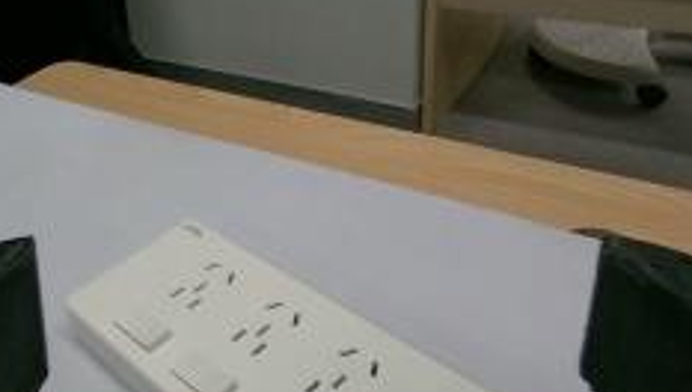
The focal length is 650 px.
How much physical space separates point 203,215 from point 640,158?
1398 millimetres

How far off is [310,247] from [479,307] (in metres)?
0.10

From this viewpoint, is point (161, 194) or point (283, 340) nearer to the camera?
point (283, 340)

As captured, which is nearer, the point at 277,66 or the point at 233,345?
the point at 233,345

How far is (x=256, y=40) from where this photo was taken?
173.6 cm

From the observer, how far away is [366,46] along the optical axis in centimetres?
162.0

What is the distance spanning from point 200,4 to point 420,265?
156.4 centimetres

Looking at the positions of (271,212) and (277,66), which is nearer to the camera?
(271,212)

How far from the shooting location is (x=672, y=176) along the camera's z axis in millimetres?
1512

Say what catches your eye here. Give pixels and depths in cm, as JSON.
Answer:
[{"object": "strip", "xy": [298, 387], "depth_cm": 25.9}]

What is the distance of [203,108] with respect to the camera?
22.00 inches

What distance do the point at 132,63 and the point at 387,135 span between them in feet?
4.01

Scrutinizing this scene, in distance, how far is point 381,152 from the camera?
1.601ft

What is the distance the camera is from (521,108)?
5.855 ft

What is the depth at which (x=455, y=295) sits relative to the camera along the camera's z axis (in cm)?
33.8

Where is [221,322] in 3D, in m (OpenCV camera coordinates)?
(-0.057, 0.058, 0.289)

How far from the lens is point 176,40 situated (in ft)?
6.05

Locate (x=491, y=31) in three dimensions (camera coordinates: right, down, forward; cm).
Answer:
(40.9, -47.3, 195.1)
